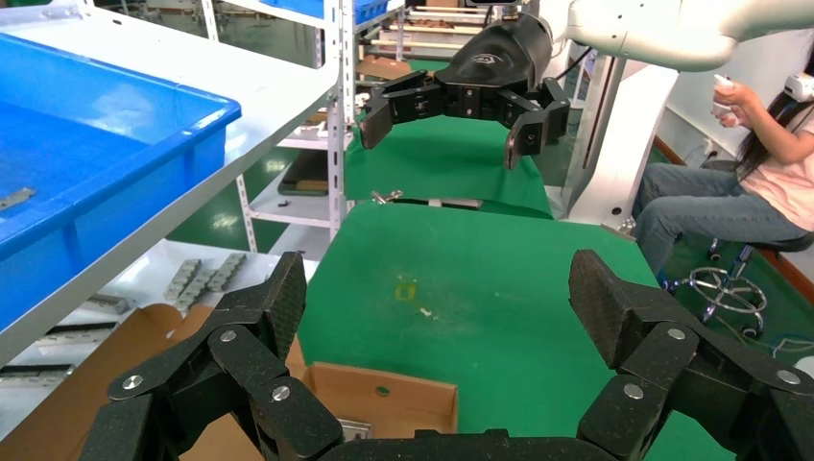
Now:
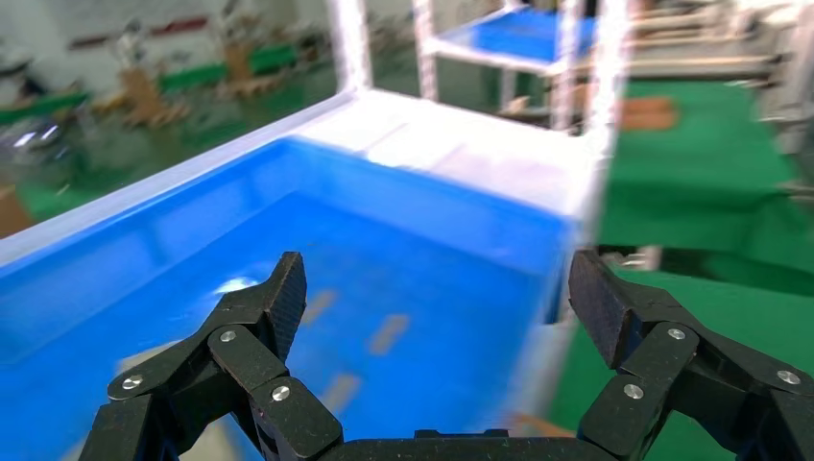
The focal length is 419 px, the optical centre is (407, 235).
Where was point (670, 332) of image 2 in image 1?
on the gripper
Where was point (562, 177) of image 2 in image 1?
[270, 98]
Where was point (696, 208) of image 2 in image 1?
[461, 163]
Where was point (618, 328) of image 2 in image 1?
on the gripper
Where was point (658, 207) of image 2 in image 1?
[433, 164]
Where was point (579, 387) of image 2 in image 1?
[316, 300]
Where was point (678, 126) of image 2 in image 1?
hidden
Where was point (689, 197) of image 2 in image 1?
[455, 153]
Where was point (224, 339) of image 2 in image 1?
on the gripper
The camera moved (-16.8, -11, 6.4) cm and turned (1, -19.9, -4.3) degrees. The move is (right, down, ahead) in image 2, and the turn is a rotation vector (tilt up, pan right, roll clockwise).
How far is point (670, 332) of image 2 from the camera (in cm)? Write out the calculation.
In image 1: it moves with the camera, so can't triangulate
Depth by eye ≈ 10.3 cm
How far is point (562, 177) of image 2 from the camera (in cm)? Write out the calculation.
In image 1: (270, 98)
Lens distortion: small
Without the rotation = (270, 98) rotated by (-1, 19.9, 4.3) degrees = (430, 108)
Shift in x = 430 - 562 = -132 px
Pixels from centre = 430 - 407 = 23 px
Depth = (focal length × move right - pixels from centre × move ahead) / shift = (419 × (-16.8) - 23 × 6.4) / (-132) = (-7039.2 - 147.2) / (-132) = -7186.4 / (-132) = 54.4 cm
